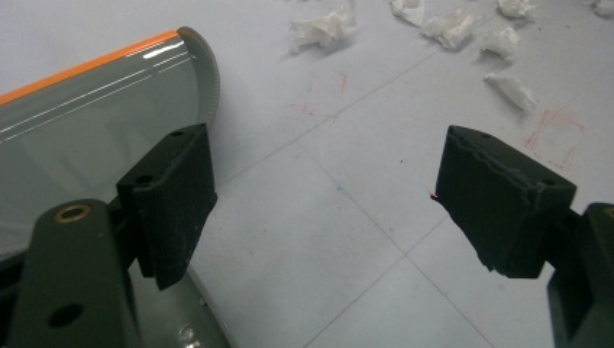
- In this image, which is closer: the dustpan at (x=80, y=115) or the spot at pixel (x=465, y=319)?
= spot at pixel (x=465, y=319)
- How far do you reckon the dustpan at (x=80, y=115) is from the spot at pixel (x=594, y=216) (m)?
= 0.256
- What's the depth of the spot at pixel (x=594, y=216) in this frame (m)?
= 0.068
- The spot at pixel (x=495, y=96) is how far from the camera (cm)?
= 22.3
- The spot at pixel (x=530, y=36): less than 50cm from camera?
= Yes.
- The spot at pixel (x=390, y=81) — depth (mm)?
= 228
